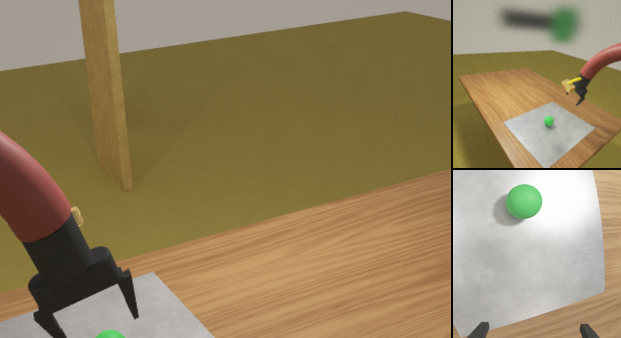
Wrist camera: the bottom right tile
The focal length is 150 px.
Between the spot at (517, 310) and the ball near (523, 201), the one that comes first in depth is the ball near (523, 201).
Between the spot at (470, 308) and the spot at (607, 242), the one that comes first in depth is the spot at (470, 308).
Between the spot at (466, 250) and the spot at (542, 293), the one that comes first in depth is the spot at (466, 250).
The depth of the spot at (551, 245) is 0.284 m.
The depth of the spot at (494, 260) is 0.257 m.
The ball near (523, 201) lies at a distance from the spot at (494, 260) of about 0.116 m.
